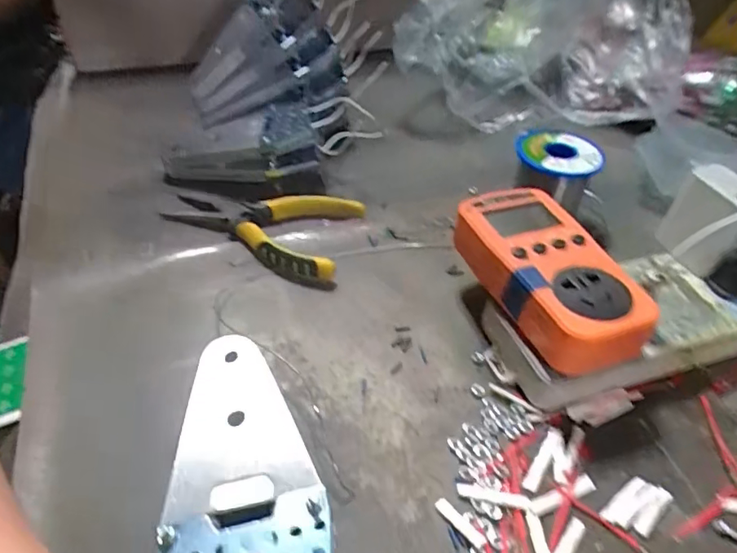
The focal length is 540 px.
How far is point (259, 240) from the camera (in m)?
0.40
